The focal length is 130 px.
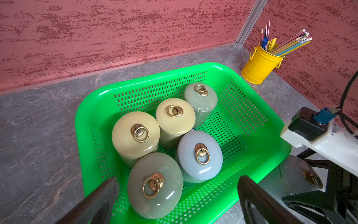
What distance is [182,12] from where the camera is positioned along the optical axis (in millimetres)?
433

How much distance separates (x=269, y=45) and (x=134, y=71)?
19.19 inches

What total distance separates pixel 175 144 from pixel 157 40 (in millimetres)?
371

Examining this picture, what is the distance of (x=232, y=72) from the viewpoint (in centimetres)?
34.3

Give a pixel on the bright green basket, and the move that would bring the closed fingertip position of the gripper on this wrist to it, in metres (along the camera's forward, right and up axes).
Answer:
(147,77), offset (0.185, -0.068, 0.120)

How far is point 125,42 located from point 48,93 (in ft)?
0.816

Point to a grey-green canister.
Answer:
(154,186)

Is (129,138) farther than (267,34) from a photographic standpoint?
No

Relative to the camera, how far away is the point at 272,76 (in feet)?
1.792

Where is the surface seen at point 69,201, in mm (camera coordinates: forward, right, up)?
(222, -192, -150)

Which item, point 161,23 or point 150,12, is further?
point 161,23

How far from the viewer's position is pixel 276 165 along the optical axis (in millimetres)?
222

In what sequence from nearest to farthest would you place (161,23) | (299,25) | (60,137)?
(60,137) < (161,23) < (299,25)

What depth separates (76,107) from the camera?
32.1cm

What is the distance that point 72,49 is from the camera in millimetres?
348

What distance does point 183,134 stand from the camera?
0.784 ft

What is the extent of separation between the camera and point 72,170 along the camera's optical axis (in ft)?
0.811

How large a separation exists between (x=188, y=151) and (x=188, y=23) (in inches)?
18.02

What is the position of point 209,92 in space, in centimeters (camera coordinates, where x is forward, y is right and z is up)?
(29.6, 7.6, 4.0)
